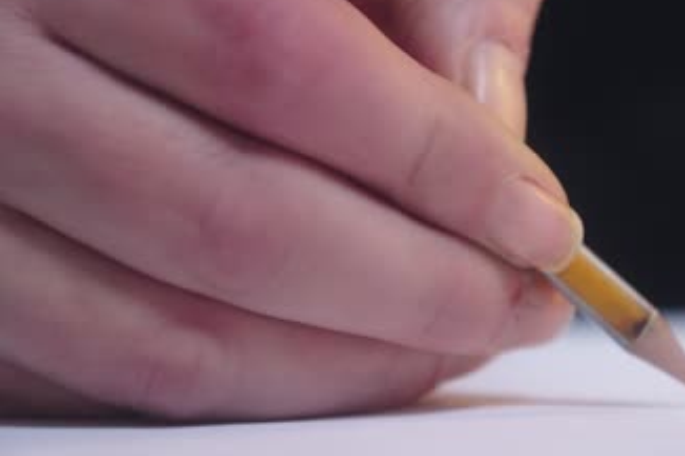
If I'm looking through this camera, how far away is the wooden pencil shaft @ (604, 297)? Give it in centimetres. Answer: 30.1 centimetres
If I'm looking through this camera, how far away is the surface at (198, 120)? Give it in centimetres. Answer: 28.1 centimetres
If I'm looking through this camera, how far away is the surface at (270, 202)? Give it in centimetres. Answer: 27.9 centimetres
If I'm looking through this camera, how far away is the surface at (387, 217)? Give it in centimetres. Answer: 28.8 centimetres
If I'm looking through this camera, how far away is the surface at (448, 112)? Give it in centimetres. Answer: 28.4 centimetres
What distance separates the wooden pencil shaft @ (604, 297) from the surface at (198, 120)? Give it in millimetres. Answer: 72 millimetres
